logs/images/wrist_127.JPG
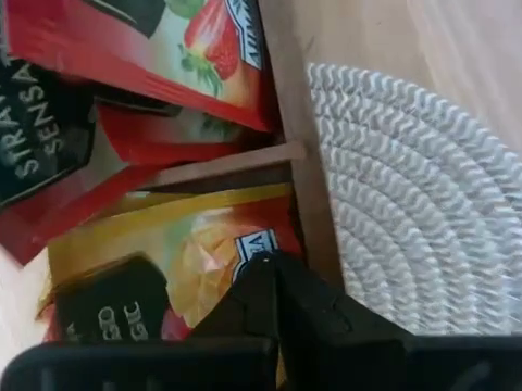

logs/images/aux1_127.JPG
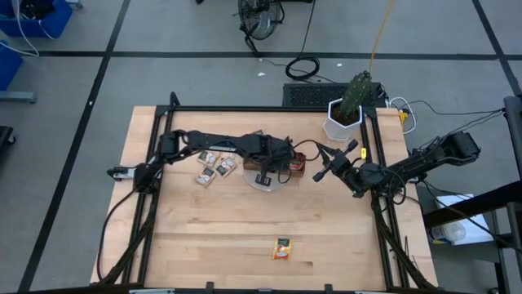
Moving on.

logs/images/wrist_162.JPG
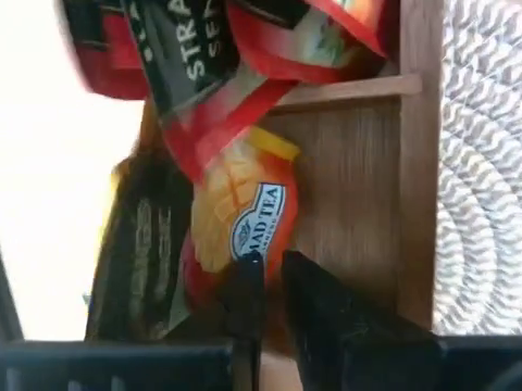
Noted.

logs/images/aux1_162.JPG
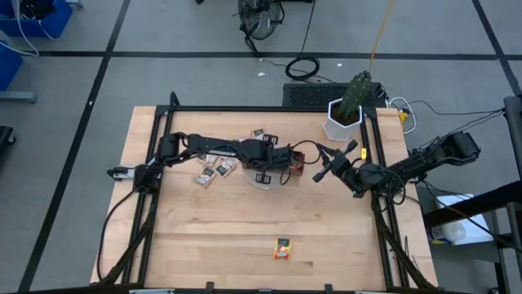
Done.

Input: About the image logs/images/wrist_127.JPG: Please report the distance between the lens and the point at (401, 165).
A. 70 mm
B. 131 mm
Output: B
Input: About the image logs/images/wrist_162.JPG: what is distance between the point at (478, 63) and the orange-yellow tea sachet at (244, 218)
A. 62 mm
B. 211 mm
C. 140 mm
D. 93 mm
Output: D
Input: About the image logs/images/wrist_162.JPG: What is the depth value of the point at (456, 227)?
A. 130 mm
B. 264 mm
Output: A
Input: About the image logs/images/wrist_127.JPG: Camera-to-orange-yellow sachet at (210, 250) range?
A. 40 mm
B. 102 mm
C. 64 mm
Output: B
